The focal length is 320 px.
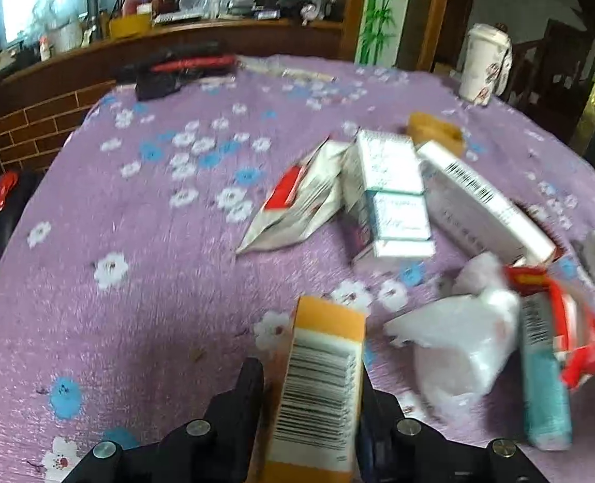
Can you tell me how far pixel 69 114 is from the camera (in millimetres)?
650

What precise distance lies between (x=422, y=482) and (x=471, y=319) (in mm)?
79

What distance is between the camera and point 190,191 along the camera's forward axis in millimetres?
229

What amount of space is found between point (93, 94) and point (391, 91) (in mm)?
709

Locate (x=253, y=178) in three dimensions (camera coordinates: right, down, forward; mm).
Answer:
(-34, -50, 246)

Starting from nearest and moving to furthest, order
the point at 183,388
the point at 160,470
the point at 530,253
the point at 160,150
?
the point at 160,470, the point at 183,388, the point at 530,253, the point at 160,150

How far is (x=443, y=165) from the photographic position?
0.191 m

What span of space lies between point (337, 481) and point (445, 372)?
0.068m

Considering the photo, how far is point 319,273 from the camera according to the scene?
0.592ft

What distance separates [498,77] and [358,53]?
0.525 m

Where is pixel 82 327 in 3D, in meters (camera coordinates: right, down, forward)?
(-0.116, 0.042, 0.137)

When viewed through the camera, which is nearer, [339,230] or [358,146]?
[358,146]

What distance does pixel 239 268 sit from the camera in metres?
0.178

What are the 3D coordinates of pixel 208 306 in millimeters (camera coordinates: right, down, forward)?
(-46, 33, 157)

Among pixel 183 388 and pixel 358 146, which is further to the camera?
pixel 358 146

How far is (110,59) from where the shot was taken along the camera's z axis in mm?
589

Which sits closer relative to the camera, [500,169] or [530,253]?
[530,253]

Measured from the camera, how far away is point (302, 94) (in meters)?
0.424

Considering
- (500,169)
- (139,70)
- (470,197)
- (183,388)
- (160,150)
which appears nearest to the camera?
(183,388)

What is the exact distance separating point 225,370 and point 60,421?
0.088 metres

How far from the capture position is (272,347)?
0.144 m

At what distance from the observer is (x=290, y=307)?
6.37 inches

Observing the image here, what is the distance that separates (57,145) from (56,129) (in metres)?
0.053
